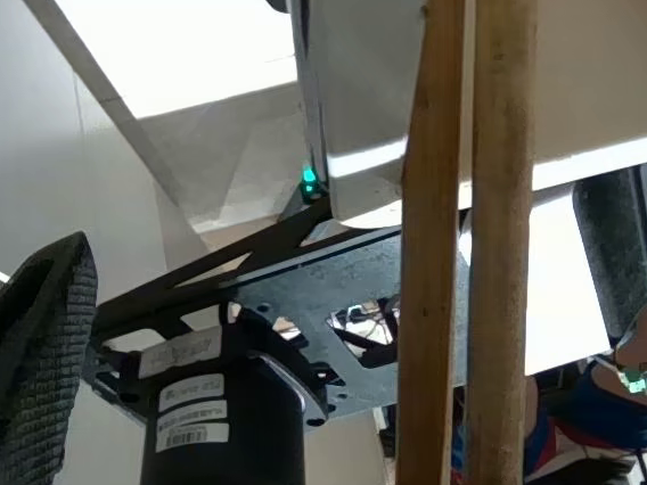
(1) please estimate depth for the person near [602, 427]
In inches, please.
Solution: 45.8
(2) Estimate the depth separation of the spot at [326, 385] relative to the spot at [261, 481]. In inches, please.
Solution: 2.5
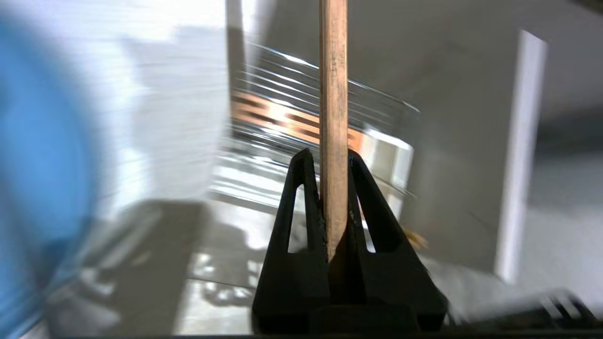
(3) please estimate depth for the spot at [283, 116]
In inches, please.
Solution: 19.9
